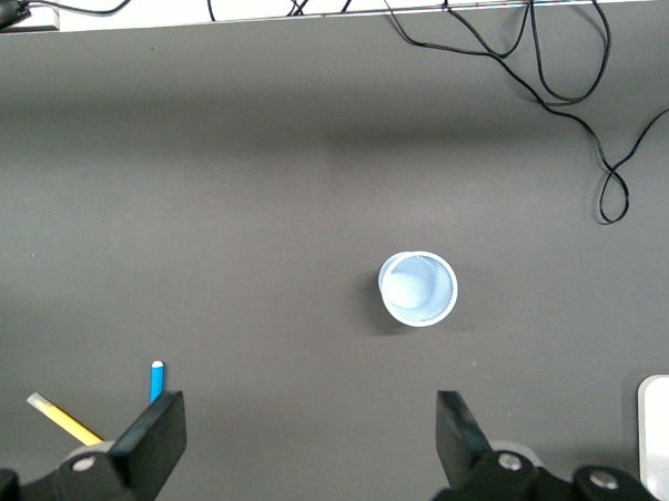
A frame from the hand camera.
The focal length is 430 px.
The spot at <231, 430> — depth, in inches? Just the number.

24.1

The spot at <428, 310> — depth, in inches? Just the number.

21.5

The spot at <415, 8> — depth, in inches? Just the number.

24.6

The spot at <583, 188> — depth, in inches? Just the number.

23.9

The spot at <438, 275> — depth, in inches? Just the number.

21.8

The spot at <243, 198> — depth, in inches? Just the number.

24.5

